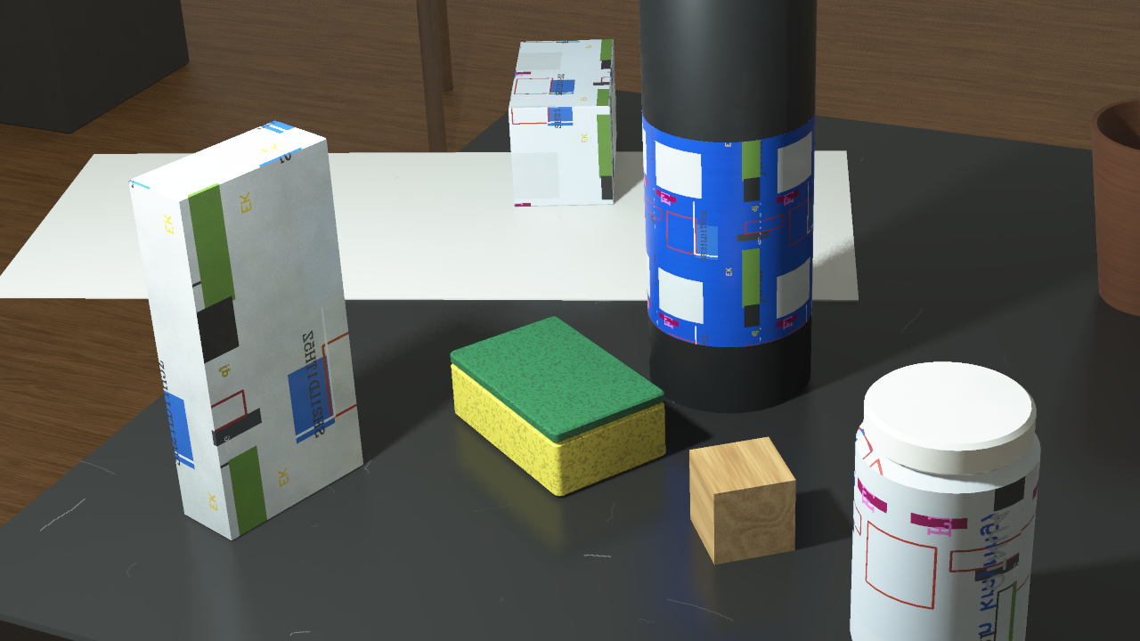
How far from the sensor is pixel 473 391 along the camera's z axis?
999mm

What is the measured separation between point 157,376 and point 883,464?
187.1 cm

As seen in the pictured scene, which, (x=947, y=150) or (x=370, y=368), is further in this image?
(x=947, y=150)

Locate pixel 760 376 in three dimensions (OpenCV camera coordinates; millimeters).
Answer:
(100, 29, 1010)

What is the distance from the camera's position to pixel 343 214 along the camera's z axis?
1.26 meters

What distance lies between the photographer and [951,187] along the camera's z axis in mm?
1254

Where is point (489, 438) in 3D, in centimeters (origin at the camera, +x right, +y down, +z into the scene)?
(-4.2, 6.1, 100.0)

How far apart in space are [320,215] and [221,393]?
0.10 meters

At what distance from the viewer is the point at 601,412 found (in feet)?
3.12

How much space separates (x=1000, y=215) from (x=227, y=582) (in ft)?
1.85

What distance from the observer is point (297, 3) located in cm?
382.4

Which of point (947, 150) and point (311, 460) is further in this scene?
point (947, 150)

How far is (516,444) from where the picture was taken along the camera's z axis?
0.97 m

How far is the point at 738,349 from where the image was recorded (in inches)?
39.37

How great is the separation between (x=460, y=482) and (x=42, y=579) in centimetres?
20.7

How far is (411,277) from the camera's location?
1.17 meters

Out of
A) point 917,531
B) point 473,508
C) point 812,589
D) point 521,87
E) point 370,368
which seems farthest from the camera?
point 521,87
